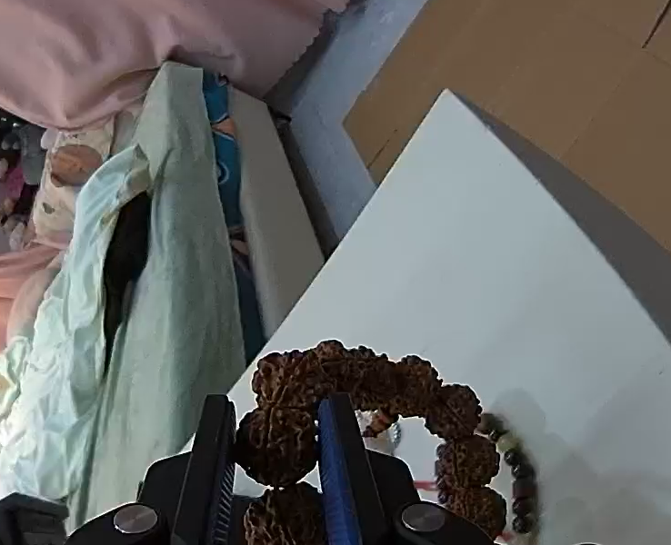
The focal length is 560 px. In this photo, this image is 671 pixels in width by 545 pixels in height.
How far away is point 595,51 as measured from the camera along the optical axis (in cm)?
75.1

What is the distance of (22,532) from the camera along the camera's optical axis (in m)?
0.158

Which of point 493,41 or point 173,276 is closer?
point 173,276

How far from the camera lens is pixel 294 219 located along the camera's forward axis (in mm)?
1123

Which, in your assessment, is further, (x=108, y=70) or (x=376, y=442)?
(x=108, y=70)

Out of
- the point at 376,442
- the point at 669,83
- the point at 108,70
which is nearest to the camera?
the point at 376,442

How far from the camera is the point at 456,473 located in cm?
15.7

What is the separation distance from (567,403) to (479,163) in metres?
0.133

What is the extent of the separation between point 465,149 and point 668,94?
53.2 centimetres

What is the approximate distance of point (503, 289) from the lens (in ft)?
0.790

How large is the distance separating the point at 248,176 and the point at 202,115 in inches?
9.50

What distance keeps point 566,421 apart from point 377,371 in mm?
91

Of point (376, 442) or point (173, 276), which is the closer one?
point (376, 442)

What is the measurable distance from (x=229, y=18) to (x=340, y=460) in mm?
1589

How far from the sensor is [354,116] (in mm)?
1361

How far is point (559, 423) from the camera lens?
0.636 ft

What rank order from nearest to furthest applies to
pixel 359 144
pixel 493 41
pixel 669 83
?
pixel 669 83 < pixel 493 41 < pixel 359 144

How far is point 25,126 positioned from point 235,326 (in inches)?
83.52

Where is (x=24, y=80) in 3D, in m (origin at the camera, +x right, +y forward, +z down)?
(-0.884, 1.367, -0.561)

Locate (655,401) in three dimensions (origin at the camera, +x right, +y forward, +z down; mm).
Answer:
(108, 162, 42)

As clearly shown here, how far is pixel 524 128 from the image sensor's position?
852mm

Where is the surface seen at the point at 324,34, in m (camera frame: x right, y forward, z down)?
(-0.023, 1.689, -0.761)

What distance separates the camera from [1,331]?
78.94 inches
